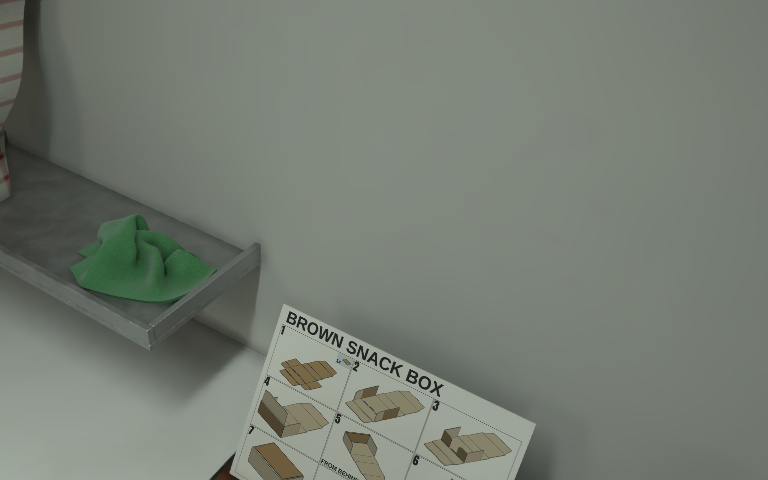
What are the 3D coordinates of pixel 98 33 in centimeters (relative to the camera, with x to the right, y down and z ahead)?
(-47.1, -34.1, 114.7)

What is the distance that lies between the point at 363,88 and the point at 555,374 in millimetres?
487

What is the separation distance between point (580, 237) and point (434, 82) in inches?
10.47

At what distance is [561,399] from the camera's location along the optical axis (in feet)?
3.340

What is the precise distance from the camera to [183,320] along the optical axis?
1.080 meters

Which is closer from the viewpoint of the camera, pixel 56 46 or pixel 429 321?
pixel 429 321

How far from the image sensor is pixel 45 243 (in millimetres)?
1202

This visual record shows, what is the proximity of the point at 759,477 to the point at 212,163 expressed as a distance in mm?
927

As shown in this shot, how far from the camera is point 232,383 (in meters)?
1.293

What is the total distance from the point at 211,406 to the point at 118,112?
1.794ft

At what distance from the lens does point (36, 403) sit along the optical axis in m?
1.223

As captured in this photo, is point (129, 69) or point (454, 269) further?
point (129, 69)

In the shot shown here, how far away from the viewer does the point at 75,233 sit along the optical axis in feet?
4.039

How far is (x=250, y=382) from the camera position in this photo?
1298mm

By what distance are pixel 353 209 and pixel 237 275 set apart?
258 mm

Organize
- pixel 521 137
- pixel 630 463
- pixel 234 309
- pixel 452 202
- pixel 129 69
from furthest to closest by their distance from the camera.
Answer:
pixel 234 309
pixel 129 69
pixel 630 463
pixel 452 202
pixel 521 137

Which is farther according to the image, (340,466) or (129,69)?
(129,69)

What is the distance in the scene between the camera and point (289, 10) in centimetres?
92.7

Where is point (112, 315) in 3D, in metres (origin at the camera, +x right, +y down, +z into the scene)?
(-0.407, 0.113, 1.042)

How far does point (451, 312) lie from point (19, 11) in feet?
2.806

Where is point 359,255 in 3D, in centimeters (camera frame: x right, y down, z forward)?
(-3.8, 2.4, 108.8)

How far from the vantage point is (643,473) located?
3.303ft

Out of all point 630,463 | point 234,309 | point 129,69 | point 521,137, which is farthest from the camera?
point 234,309
